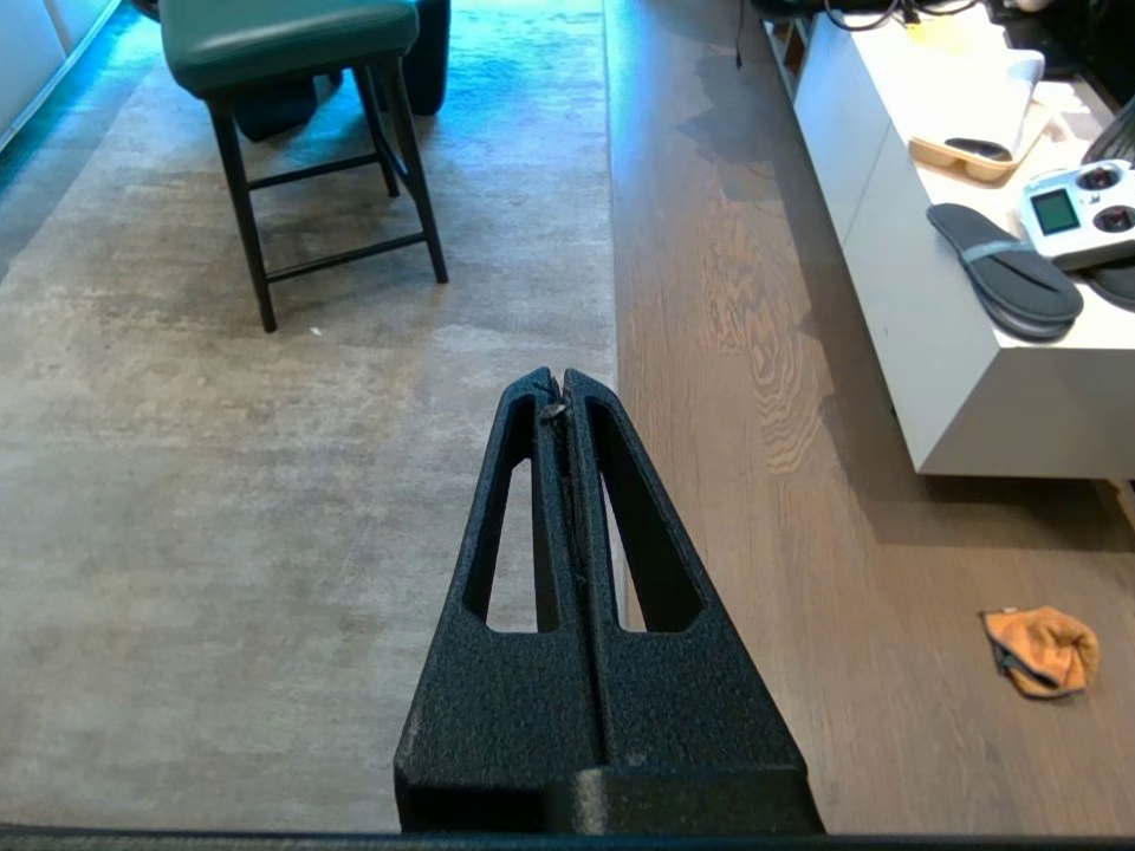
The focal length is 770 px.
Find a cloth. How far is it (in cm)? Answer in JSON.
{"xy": [1041, 650], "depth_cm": 114.3}
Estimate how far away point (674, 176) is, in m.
1.983
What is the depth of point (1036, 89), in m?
1.299
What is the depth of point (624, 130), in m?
2.123
